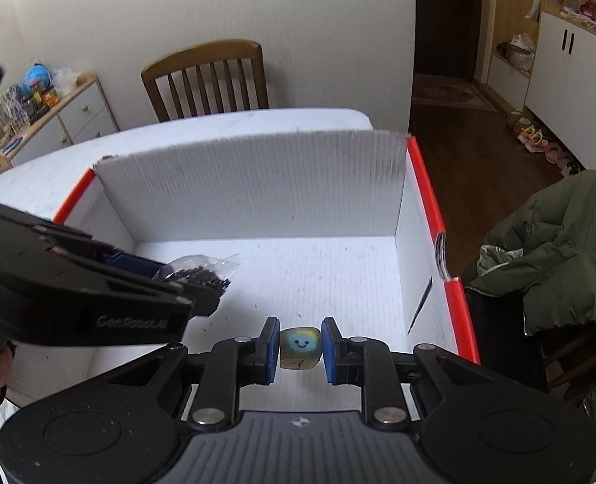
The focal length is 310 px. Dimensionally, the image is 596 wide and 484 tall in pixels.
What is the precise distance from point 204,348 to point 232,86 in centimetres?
102.6

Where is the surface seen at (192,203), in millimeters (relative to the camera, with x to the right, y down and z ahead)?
(-95, -35, 268)

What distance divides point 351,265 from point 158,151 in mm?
190

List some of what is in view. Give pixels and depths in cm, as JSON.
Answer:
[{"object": "red-rimmed box", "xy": [423, 182], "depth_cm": 17.1}]

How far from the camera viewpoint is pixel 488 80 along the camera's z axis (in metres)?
2.153

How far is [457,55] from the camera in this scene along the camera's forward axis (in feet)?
7.071

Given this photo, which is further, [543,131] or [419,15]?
[419,15]

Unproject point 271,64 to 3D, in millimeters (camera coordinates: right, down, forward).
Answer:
(-98, -666, 1028)

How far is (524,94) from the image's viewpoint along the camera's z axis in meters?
1.665

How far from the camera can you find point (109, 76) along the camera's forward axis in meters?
0.998

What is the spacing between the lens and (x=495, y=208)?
1.305 metres

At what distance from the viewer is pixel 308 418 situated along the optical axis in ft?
0.182

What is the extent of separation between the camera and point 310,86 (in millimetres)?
1093

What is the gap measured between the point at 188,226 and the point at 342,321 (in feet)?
0.559

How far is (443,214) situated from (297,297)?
4.144 ft

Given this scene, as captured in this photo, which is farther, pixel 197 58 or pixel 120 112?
pixel 120 112

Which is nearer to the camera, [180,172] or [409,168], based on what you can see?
[409,168]

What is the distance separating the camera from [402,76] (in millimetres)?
1034
